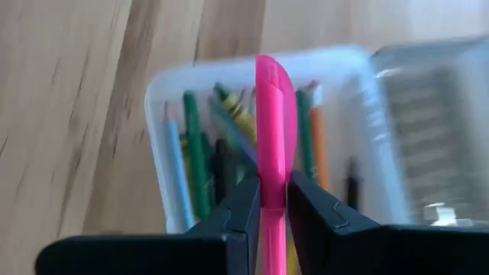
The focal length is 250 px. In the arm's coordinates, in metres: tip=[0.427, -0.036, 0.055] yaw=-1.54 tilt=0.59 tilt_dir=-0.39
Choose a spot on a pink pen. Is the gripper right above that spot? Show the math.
Pink pen: pixel (272, 114)
Where the gripper would land: (272, 179)
Offset right in the picture ≈ -0.004 m
Offset up in the picture ≈ 0.025 m
Picture right, in the arm's axes = (cos(yaw), sin(yaw)) = (cos(-1.54), sin(-1.54)) = (0.031, -1.000)
Picture up, in the arm's axes = (-sin(yaw), cos(yaw)) = (1.000, 0.031)
Move = offset right × picture right + offset up × picture up = -0.004 × (0.031, -1.000) + 0.025 × (1.000, 0.031) = (0.025, 0.005) m
Target = tip + move = (0.427, -0.036) + (0.025, 0.005) = (0.452, -0.031) m
Distance to move = √(0.025² + 0.005²) = 0.025 m
Lined up (within 0.02 m)? 0.025 ≥ 0.02, so no
